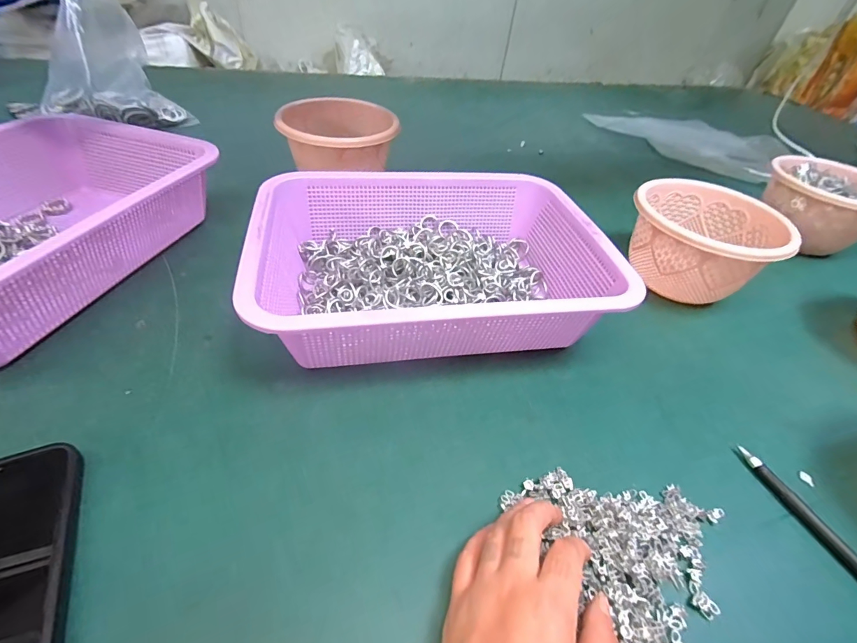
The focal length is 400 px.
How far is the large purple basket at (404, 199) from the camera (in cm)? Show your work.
Edges: (233, 285), (644, 285)
Actual span ≈ 37.7 cm
Span in pixels = 644 - 233 = 411 px
Distance = focal length * actual span / span in pixels = 400 * 37.7 / 411 = 36.7 cm
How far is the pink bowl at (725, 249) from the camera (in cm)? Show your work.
Edges: (629, 241), (802, 241)
Actual span ≈ 18.5 cm
Span in pixels = 802 - 629 = 173 px
Distance = focal length * actual span / span in pixels = 400 * 18.5 / 173 = 42.8 cm
